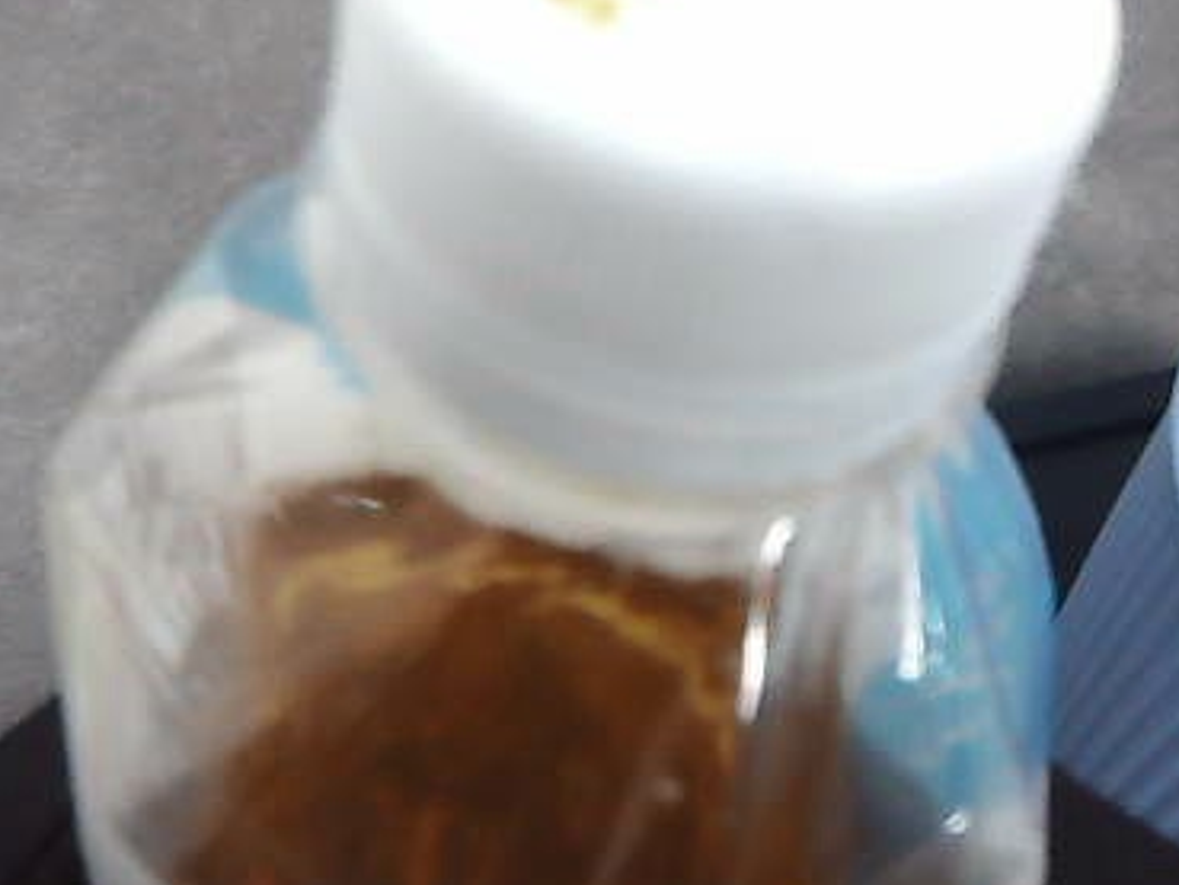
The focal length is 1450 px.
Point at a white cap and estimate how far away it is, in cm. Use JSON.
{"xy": [730, 33], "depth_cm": 25.3}
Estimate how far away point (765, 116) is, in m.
0.253
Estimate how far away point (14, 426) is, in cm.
28.6
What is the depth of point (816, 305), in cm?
27.1
